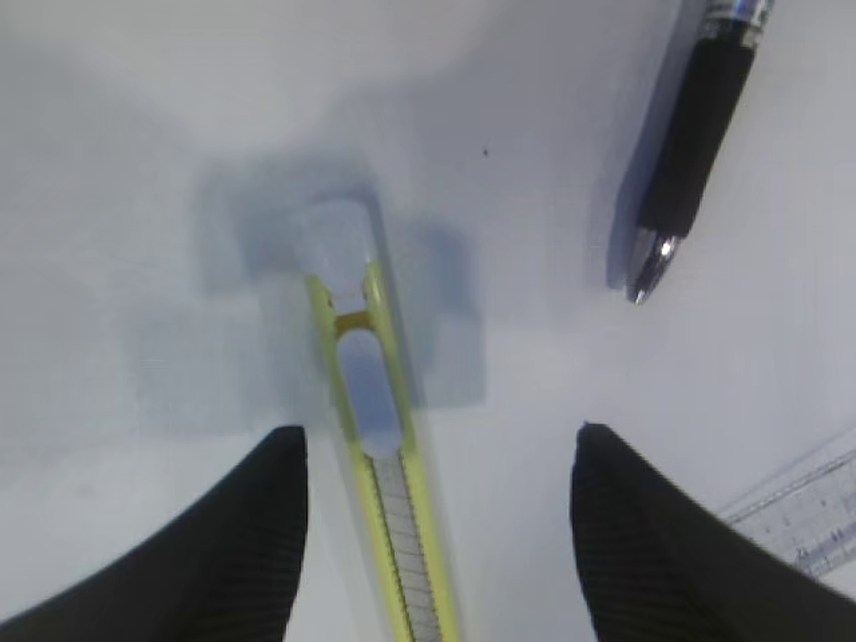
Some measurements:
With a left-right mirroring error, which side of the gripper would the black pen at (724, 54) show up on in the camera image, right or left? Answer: Left
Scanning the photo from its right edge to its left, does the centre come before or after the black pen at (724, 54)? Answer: After
